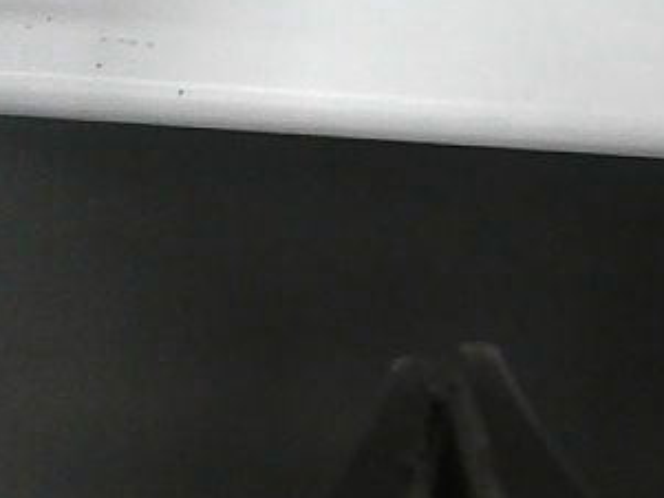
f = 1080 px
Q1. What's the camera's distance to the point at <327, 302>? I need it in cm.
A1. 112.6 centimetres.

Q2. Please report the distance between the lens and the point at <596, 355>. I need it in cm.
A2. 108.3 centimetres.

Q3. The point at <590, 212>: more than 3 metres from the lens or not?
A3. No.

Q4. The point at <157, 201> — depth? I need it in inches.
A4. 46.4 inches.

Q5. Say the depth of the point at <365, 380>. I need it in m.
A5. 1.098 metres.

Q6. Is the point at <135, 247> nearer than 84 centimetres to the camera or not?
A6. No.

